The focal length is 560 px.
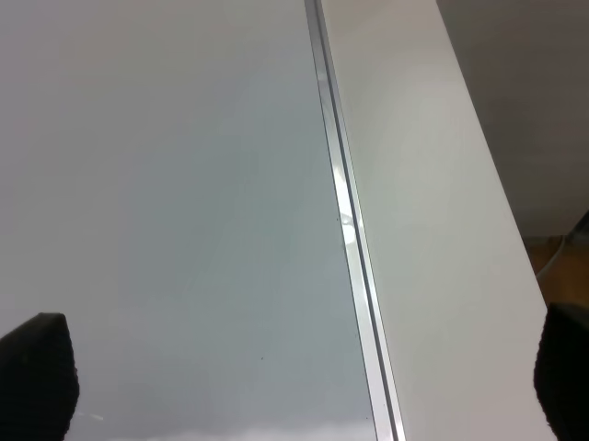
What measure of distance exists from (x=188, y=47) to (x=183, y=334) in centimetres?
34.1

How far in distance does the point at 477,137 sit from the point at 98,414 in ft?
1.383

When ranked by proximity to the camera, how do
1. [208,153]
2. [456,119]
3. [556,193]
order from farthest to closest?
[556,193]
[456,119]
[208,153]

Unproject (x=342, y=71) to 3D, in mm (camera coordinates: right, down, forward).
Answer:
(50, -162, 607)

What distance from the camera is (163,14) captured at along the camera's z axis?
0.641 m

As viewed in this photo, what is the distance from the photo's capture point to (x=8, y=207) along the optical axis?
17.94 inches

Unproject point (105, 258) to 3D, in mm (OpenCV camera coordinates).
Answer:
(-148, 29, 436)

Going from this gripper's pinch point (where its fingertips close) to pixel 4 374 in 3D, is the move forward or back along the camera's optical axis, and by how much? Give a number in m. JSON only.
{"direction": "back", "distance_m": 0.028}

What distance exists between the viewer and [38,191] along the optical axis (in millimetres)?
469

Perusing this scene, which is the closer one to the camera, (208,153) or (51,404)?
(51,404)

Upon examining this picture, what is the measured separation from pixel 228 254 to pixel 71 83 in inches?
10.02

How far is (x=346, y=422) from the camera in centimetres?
37.7

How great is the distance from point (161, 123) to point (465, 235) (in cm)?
29.7

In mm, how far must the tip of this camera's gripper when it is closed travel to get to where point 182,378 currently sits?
286

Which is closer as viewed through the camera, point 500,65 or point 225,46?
point 225,46

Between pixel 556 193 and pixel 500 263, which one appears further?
pixel 556 193

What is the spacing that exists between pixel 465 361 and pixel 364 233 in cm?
12.9

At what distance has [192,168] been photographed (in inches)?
19.77

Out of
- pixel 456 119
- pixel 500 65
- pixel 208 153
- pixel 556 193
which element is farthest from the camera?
pixel 556 193

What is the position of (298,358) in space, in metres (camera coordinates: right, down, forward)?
(0.002, 0.098, 0.401)

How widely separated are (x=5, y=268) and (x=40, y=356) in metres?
0.361

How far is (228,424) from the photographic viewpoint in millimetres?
369

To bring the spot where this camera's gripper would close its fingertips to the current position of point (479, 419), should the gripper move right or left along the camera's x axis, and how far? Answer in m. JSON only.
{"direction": "right", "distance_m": 0.123}

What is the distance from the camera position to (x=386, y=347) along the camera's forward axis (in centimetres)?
41.4

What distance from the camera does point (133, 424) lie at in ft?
1.189

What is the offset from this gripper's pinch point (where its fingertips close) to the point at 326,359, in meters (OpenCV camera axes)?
(0.019, 0.070, 0.283)

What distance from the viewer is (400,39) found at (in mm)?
653
